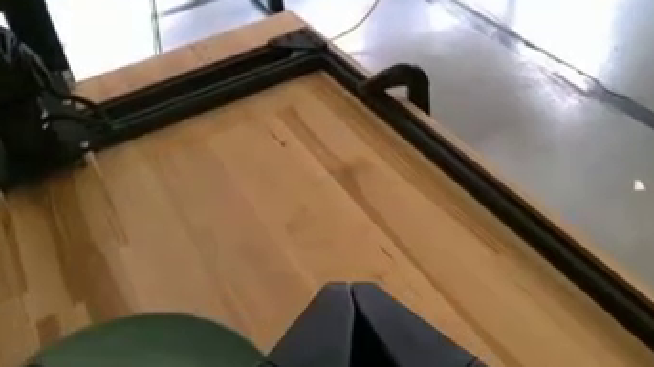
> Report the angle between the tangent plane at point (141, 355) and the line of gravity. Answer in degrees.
58
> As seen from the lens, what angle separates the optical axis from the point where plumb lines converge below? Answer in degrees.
49
